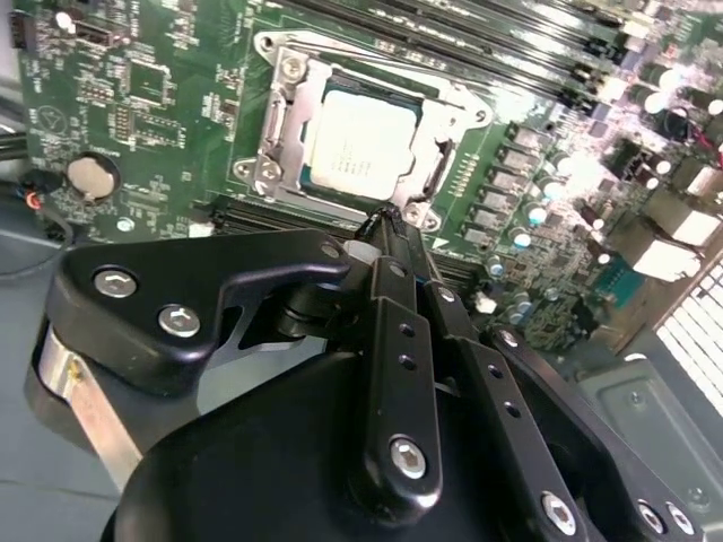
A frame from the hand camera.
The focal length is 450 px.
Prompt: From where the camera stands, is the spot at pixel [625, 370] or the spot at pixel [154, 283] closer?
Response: the spot at pixel [154, 283]

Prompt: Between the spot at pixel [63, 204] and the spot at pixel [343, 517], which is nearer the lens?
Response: the spot at pixel [343, 517]

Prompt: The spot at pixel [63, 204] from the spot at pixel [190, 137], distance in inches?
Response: 3.1 inches

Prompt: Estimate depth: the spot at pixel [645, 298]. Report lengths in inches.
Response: 9.0 inches

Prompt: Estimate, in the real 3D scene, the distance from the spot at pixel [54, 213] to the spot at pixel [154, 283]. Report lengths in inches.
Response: 6.6 inches

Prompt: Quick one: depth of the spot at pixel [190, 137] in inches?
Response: 7.9 inches

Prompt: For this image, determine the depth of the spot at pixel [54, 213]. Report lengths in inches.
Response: 8.1 inches

